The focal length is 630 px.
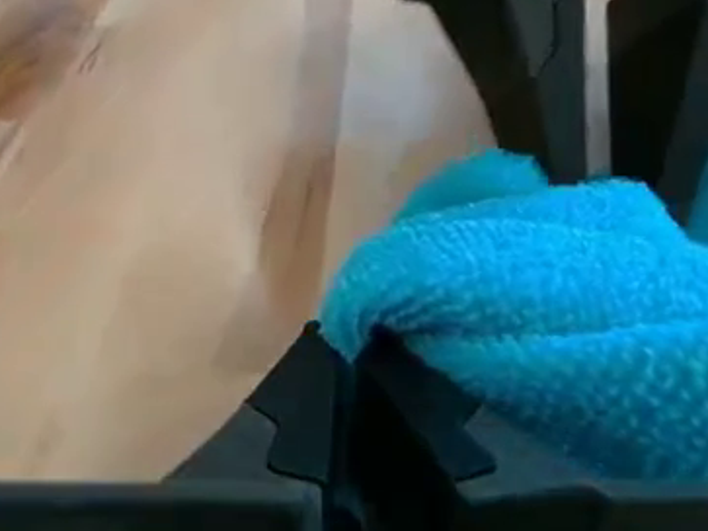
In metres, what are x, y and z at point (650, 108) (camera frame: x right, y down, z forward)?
(0.060, -0.032, 0.134)

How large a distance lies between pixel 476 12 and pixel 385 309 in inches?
3.16

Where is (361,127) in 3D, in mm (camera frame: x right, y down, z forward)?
(2, -37, 169)

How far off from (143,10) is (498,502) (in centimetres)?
21.0

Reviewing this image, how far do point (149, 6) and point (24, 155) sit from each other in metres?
0.08

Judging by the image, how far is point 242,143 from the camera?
166mm

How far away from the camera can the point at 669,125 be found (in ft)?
0.43

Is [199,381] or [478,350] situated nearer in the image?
[478,350]

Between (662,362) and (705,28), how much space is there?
7.7 centimetres

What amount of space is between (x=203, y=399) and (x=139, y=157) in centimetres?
7.6

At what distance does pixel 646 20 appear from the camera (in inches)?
5.45

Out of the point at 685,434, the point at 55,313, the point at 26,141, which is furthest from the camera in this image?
the point at 26,141

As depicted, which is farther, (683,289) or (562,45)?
(562,45)

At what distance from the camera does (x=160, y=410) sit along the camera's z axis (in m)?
0.12

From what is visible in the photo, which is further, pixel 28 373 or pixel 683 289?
pixel 28 373

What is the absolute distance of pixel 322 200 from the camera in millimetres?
152

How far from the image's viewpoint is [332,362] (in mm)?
88

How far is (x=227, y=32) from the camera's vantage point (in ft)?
0.66

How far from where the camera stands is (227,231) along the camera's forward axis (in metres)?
0.15

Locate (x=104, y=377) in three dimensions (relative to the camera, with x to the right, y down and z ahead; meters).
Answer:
(-0.050, 0.022, 0.123)

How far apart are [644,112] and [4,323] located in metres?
0.14

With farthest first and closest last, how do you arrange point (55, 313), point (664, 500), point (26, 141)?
point (26, 141) → point (55, 313) → point (664, 500)

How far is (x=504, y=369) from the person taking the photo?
0.09m
